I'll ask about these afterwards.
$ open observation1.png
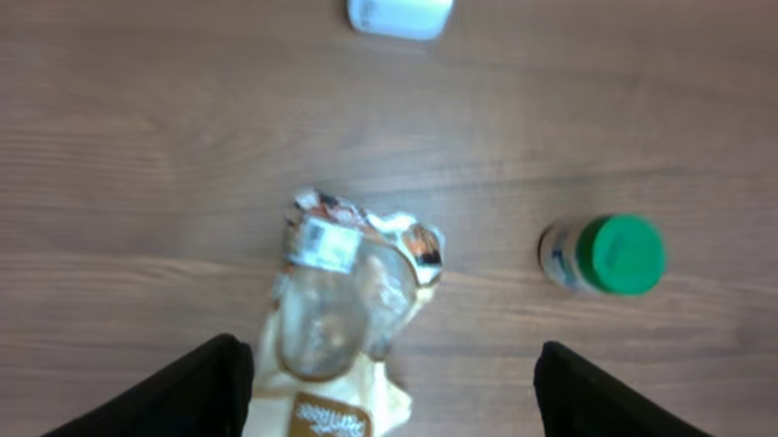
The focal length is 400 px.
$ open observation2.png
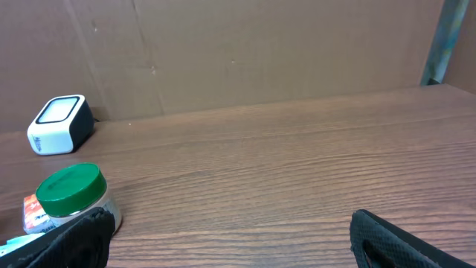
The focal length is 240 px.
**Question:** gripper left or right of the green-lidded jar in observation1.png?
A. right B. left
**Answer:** B

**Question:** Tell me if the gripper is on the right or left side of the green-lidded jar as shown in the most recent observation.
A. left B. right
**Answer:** B

